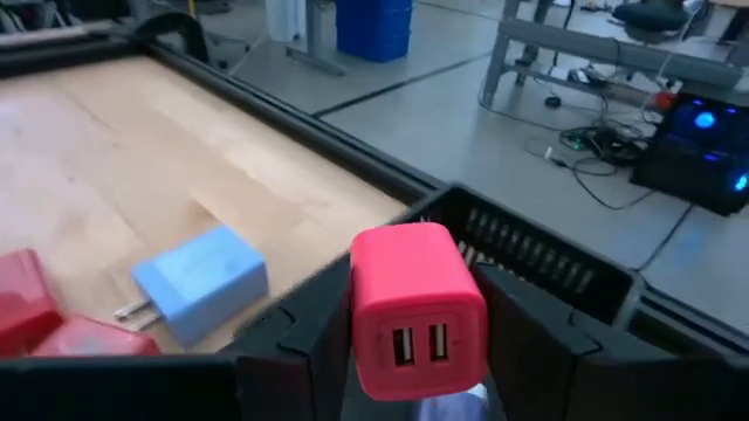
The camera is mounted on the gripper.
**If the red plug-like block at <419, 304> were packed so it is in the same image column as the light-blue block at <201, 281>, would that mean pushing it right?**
no

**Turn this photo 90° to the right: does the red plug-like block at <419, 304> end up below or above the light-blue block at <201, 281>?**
below

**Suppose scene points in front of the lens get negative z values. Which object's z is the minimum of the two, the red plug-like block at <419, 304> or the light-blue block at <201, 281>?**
the light-blue block

